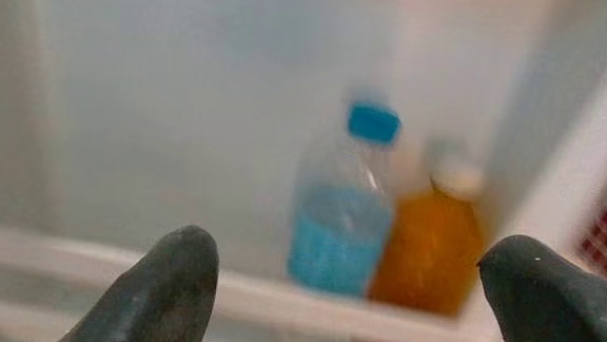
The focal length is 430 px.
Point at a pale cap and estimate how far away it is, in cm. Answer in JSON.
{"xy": [459, 181], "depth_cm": 26.2}
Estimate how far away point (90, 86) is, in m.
0.264
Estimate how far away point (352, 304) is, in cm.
24.7
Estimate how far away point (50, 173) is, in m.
0.295
